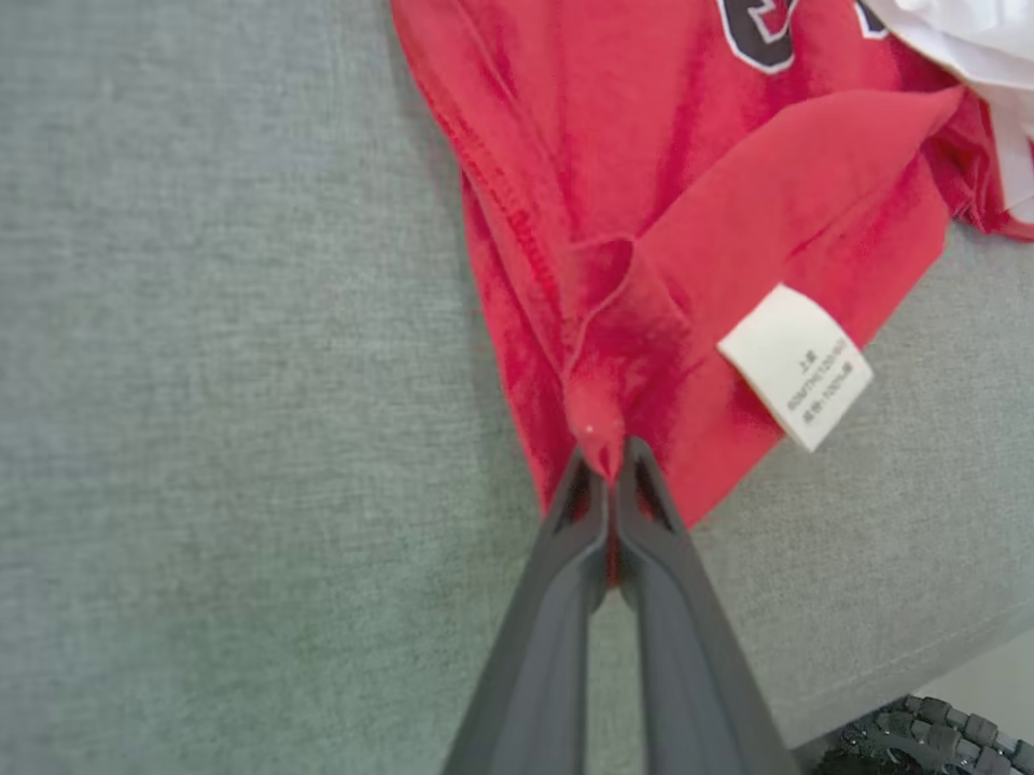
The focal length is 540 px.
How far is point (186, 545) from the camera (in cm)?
9.4
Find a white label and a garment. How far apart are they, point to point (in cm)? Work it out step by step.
White label: pixel (788, 348), depth ≈ 13.6 cm
Garment: pixel (722, 149), depth ≈ 15.1 cm
Offset across the image ≈ 5.9 cm
Depth offset = 15.1 - 13.6 = 1.5 cm
Total distance = √(offset across the image² + depth offset²) = √(5.9² + 1.5²) = 6.1 cm
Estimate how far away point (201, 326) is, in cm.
9.8
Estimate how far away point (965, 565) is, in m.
0.187
